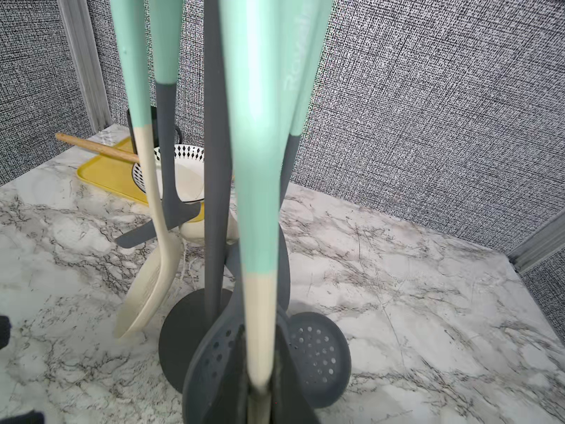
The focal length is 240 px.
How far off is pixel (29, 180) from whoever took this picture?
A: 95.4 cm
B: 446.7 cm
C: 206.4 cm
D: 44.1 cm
D
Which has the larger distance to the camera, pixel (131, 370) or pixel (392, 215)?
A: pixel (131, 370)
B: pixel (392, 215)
B
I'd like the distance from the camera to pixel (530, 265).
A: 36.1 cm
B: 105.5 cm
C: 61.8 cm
C
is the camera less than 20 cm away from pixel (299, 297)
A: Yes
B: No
B
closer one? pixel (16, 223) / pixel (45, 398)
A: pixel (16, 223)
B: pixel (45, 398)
B
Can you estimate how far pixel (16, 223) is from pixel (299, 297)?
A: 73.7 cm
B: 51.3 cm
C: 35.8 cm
B
